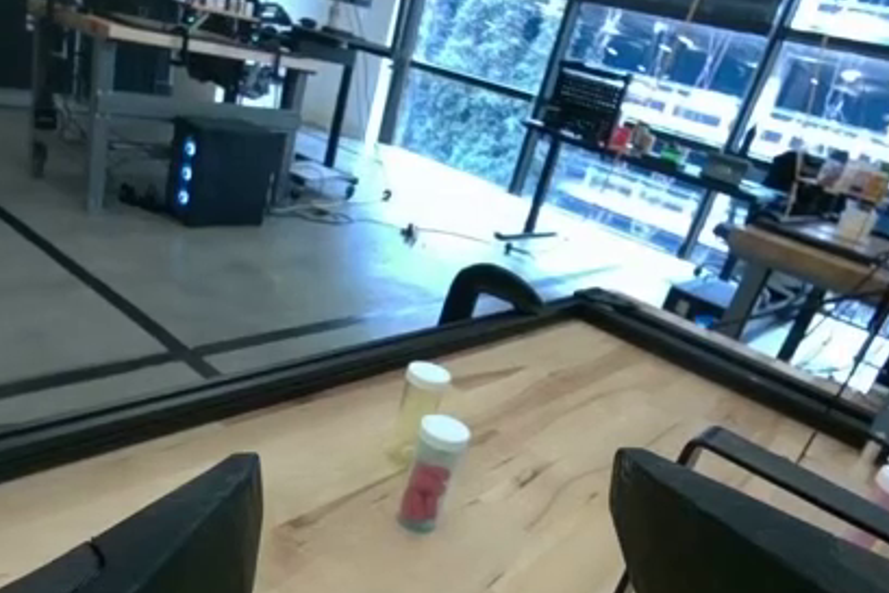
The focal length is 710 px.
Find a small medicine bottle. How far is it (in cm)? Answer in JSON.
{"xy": [424, 376], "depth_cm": 42.5}
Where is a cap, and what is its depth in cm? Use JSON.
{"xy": [444, 433], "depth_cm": 36.9}
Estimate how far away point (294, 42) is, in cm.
353.4
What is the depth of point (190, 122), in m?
3.033
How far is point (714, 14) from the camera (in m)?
3.576
